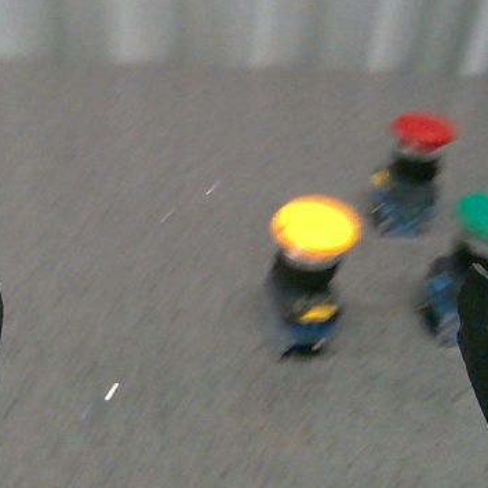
To place the yellow cap at [314, 229] at the red-capped button, the robot would have to move it horizontally to the right in the image.
Sliding the red-capped button over to the yellow cap at [314, 229] would move it in the image in this vertical direction: down.
